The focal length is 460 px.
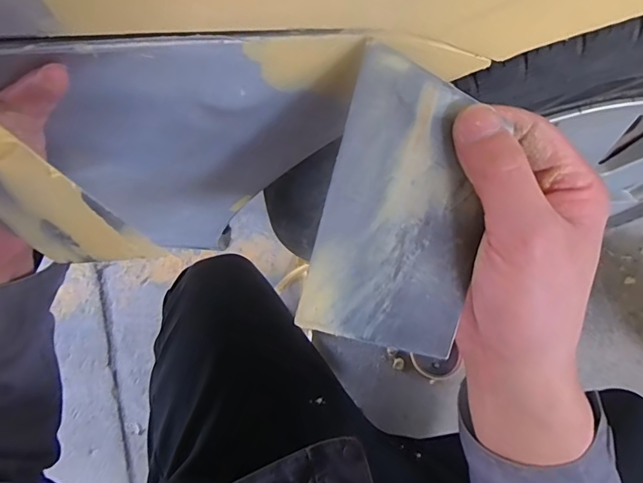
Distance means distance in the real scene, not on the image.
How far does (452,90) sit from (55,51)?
0.180 meters

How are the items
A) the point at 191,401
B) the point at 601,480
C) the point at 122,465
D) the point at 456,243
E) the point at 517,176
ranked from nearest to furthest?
the point at 517,176 < the point at 456,243 < the point at 601,480 < the point at 191,401 < the point at 122,465

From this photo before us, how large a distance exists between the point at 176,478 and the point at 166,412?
0.080m

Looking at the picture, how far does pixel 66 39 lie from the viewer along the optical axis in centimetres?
20.4

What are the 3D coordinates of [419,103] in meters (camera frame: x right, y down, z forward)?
(0.043, -0.061, 0.203)

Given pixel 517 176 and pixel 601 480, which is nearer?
pixel 517 176

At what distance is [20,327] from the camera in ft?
1.004

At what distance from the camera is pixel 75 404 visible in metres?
0.813

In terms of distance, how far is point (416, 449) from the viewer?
542 mm

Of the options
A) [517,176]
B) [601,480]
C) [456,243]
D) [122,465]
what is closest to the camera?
[517,176]

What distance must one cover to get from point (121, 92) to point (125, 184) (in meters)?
0.096

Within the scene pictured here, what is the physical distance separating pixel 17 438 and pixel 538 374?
36.1 cm

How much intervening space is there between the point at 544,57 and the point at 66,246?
30.7 centimetres

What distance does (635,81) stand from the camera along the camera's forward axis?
1.064 feet

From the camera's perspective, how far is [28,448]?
13.88 inches

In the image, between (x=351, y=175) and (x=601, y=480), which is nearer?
(x=351, y=175)

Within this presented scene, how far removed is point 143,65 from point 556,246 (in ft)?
0.657

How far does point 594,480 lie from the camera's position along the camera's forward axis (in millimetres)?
242

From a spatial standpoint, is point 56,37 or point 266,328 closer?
point 56,37

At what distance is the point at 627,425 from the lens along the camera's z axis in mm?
526

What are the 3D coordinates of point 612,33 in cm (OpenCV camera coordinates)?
(18.7, -13.3, 29.3)

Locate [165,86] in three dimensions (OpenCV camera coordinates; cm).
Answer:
(-7.7, -7.6, 22.6)

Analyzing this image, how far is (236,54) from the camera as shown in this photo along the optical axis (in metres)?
0.211
